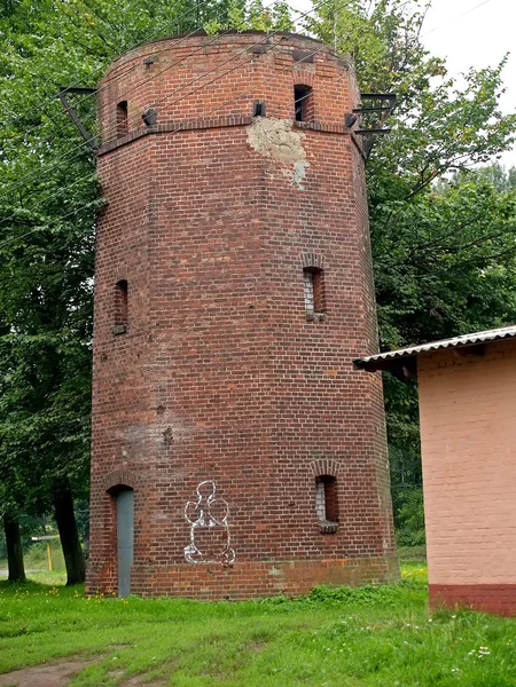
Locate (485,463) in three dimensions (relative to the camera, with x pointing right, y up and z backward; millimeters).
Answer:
(2822, -1486, -12148)

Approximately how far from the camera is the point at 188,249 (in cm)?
1739

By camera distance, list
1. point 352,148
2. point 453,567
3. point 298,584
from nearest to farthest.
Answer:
1. point 453,567
2. point 298,584
3. point 352,148

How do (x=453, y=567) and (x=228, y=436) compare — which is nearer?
(x=453, y=567)

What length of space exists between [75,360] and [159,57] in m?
6.63

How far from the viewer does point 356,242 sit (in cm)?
1820

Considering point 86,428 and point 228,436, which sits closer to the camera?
point 228,436

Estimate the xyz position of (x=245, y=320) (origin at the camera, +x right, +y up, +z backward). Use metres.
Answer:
(-0.21, 0.41, -16.89)

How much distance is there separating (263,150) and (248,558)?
721 cm

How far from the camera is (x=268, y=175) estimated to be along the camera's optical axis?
57.7 ft

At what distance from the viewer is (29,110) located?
21.8 meters

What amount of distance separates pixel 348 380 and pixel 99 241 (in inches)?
219

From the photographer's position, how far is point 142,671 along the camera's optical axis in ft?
36.7

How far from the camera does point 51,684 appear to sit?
11.2 m

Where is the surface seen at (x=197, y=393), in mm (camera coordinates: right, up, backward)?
(-1030, -854, -16766)

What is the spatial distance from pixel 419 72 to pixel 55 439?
11.9 m

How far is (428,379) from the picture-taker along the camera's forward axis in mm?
12891

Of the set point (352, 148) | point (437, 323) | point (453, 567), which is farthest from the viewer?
point (437, 323)

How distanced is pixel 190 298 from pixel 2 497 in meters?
8.79

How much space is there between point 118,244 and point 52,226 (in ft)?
7.00

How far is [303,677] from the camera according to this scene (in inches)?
395

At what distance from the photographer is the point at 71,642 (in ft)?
42.6
